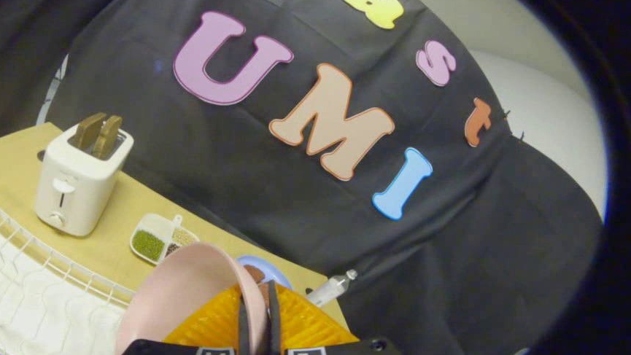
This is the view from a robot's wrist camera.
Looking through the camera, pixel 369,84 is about 74cm away.
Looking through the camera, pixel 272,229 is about 81cm away.
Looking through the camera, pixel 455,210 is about 100cm away.
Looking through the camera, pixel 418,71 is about 77cm away.
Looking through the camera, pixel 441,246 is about 97cm away.
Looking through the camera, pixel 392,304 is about 93cm away.
